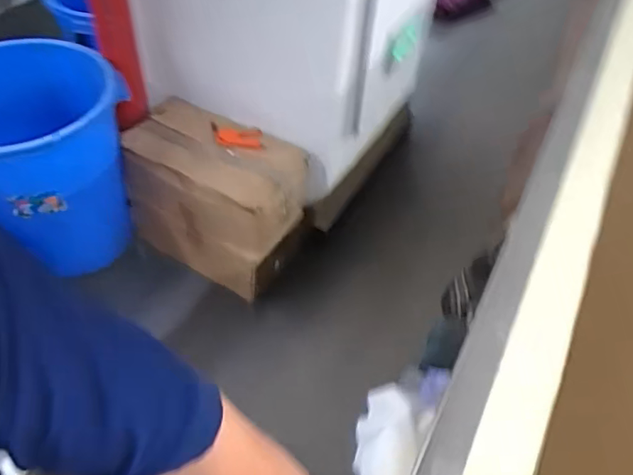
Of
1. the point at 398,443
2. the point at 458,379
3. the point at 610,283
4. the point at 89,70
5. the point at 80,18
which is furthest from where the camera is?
the point at 80,18

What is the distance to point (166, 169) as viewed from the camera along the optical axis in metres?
1.532

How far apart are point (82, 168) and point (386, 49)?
965mm

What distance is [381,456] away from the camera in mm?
1044

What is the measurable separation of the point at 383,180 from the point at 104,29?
100.7cm

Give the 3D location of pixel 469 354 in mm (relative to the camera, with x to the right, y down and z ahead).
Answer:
(195, 149, 699)

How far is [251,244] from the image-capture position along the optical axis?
1593mm

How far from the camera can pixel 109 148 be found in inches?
60.85

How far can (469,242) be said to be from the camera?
5.764ft

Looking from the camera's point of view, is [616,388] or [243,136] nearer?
[616,388]

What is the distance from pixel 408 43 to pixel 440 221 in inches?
22.86

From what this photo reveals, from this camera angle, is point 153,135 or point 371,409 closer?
point 371,409

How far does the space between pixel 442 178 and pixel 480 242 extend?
265 mm

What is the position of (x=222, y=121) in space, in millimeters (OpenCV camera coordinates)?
(-281, -346, 1632)

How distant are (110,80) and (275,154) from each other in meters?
0.489

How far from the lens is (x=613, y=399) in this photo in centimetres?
90.8

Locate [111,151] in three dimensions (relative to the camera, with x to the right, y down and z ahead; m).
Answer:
(-0.588, -0.245, 1.571)

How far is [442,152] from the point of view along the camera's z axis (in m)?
1.942

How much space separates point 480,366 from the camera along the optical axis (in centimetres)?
68.4

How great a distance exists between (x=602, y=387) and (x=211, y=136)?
1.152 meters

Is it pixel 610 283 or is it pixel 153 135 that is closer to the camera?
pixel 610 283

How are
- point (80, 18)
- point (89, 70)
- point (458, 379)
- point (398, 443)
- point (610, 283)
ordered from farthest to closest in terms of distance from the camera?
1. point (80, 18)
2. point (89, 70)
3. point (398, 443)
4. point (610, 283)
5. point (458, 379)

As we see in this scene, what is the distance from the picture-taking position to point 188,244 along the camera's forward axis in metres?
1.682
